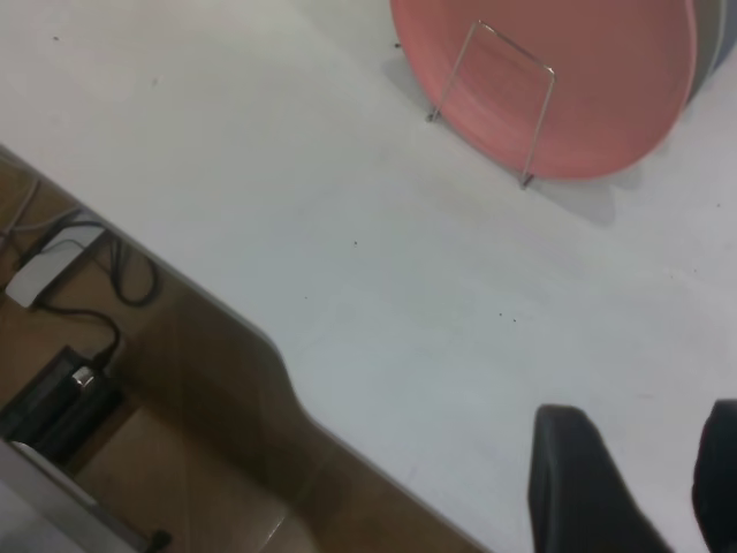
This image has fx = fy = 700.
front-most of point (x=352, y=244), point (x=106, y=355) ... point (x=352, y=244)
point (x=638, y=198) z distance from camera (cm) ... 48.6
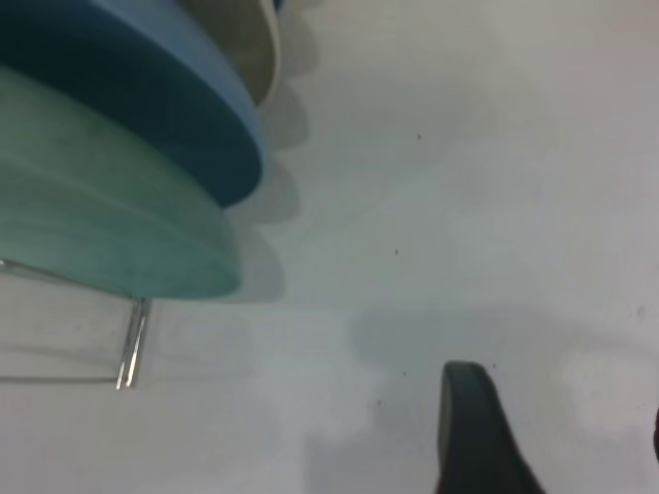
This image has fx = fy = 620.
point (x=451, y=304) z distance from camera (cm) ... 30.2
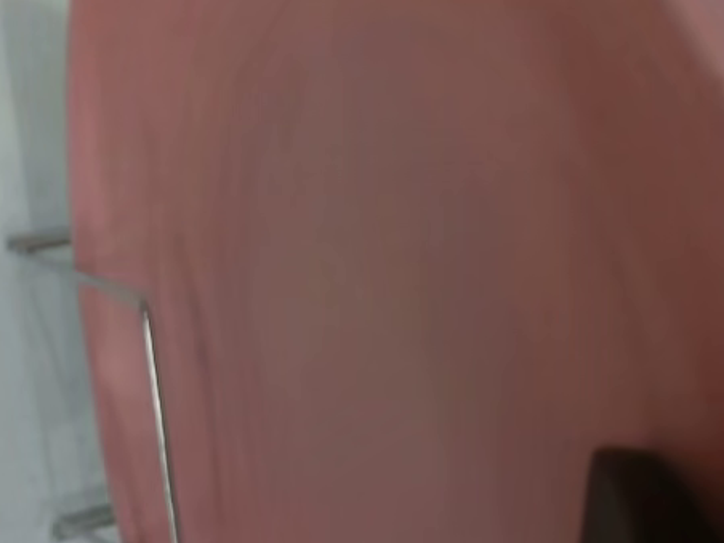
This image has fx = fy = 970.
point (x=601, y=516) z distance from camera (cm) ... 11.9
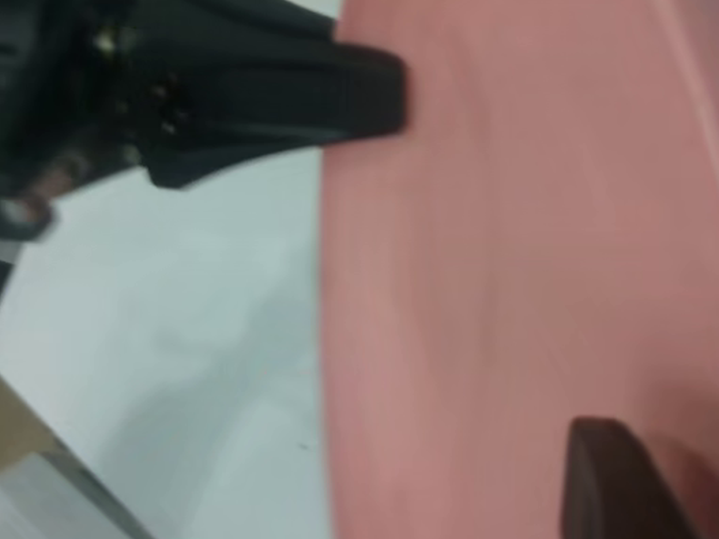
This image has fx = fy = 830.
point (x=176, y=399) z distance from camera (cm) ... 61.0
